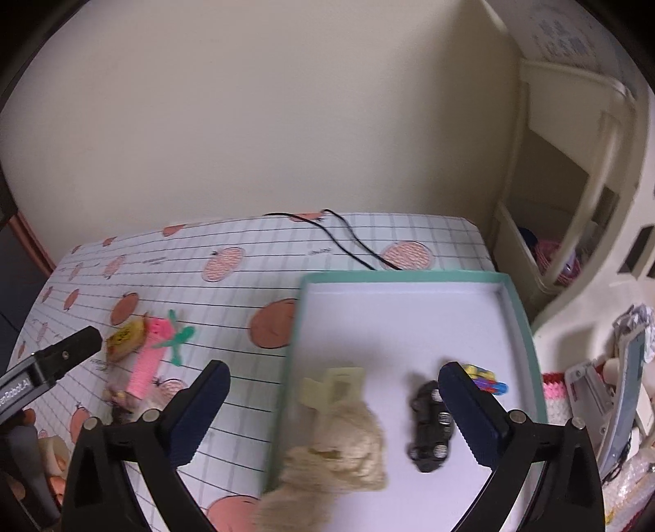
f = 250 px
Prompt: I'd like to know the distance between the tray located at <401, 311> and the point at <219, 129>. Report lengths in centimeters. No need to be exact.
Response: 42 centimeters

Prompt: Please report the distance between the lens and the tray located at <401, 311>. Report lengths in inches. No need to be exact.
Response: 10 inches

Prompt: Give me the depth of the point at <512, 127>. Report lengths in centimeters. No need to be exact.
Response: 26 centimeters

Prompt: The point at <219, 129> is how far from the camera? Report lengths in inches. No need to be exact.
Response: 14 inches

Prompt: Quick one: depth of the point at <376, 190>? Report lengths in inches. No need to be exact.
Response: 16 inches

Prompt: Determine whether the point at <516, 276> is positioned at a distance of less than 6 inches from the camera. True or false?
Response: false

